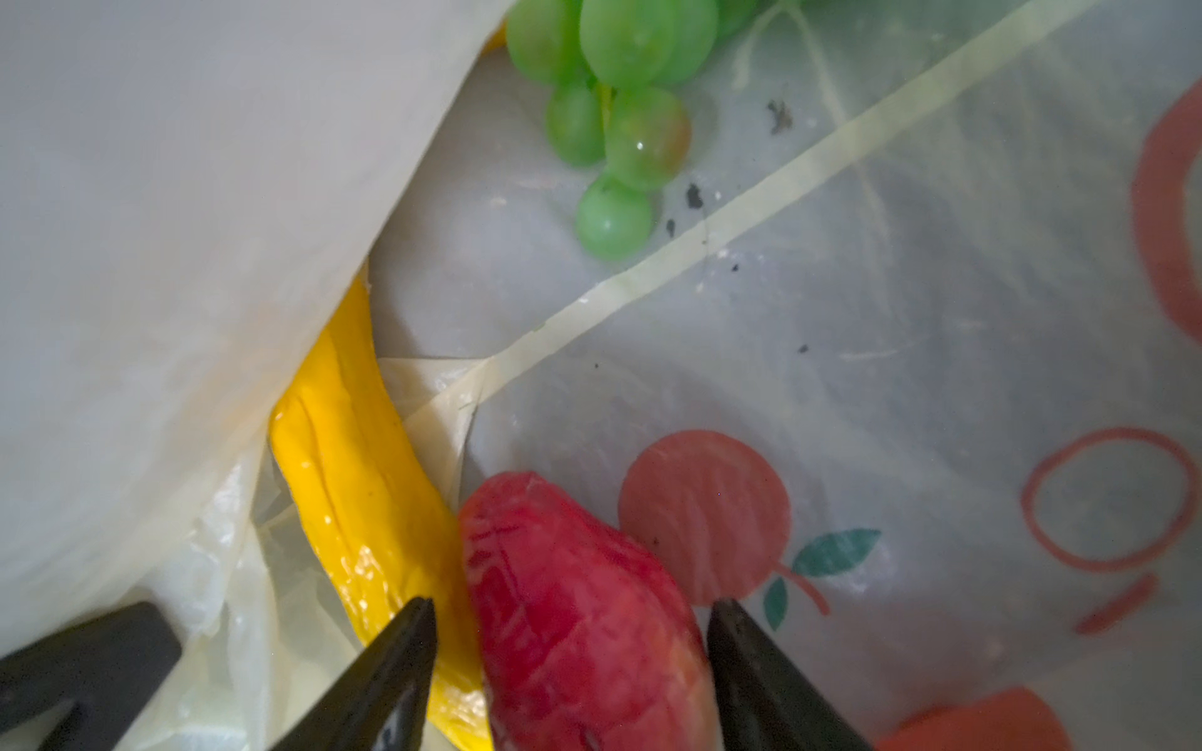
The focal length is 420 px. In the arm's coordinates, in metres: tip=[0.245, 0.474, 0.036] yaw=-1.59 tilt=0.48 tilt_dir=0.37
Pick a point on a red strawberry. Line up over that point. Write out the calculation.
Red strawberry: at (580, 624)
Where the gripper would land: (570, 617)
Offset right in the image ≈ 0.005 m
Offset up in the image ≈ 0.008 m
Image right, in the arm's axes = (cos(yaw), sin(yaw)) = (cos(-1.59), sin(-1.59)) = (-0.019, -1.000)
Image up, in the arm's axes = (-sin(yaw), cos(yaw)) = (1.000, -0.019)
Move = offset right × image right + offset up × image up = 0.005 × (-0.019, -1.000) + 0.008 × (1.000, -0.019) = (0.008, -0.005) m
New position = tip + move = (0.245, 0.474) + (0.008, -0.005) = (0.253, 0.469) m
Length of the move = √(0.008² + (-0.005)²) = 0.009 m
Lined up to begin with (within 0.02 m)? 0.009 < 0.02, so yes
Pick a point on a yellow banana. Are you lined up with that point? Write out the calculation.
Yellow banana: at (351, 480)
Where the gripper would land: (570, 617)
Offset right in the image ≈ -0.053 m
Offset up in the image ≈ 0.028 m
Image right, in the arm's axes = (cos(yaw), sin(yaw)) = (cos(-1.59), sin(-1.59)) = (-0.019, -1.000)
Image up, in the arm's axes = (-sin(yaw), cos(yaw)) = (1.000, -0.019)
Move = offset right × image right + offset up × image up = -0.053 × (-0.019, -1.000) + 0.028 × (1.000, -0.019) = (0.029, 0.052) m
New position = tip + move = (0.245, 0.474) + (0.029, 0.052) = (0.274, 0.526) m
Length of the move = √(0.029² + 0.052²) = 0.060 m
Lined up (within 0.02 m)? 0.060 ≥ 0.02, so no
